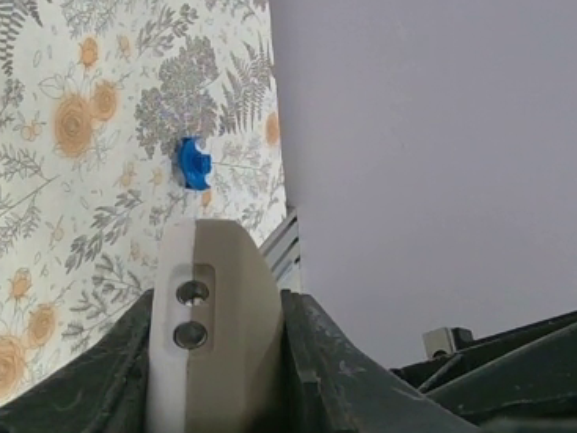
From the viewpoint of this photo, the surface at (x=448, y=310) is eighty-nine centimetres away.
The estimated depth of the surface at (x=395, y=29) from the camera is seventy-six centimetres.
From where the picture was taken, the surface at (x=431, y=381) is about twenty centimetres away.
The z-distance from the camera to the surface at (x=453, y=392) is seventeen centimetres.
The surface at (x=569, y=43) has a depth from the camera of seventy-one centimetres.
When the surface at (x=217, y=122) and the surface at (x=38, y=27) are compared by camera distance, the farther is the surface at (x=217, y=122).
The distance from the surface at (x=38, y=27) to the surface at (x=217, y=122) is twenty-seven centimetres.
